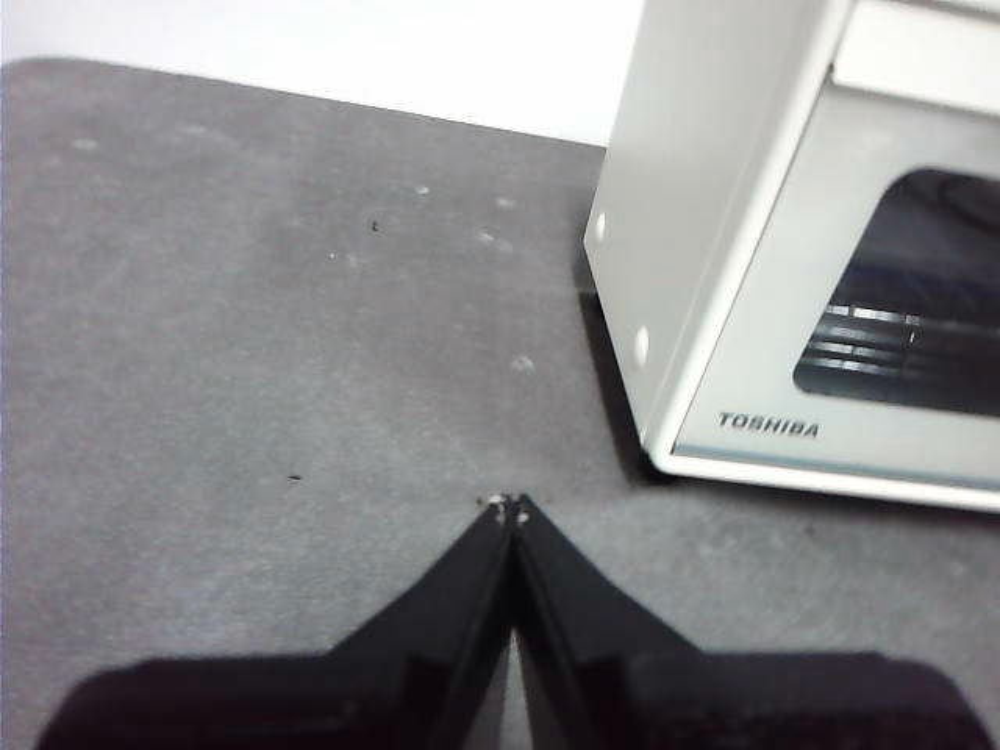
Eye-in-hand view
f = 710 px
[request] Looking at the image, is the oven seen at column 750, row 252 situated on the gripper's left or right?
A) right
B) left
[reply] A)
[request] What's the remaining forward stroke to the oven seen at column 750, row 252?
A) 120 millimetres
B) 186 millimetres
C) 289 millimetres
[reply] A)
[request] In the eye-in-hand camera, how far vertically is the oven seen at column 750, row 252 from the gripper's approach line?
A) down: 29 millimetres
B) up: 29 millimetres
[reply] B)
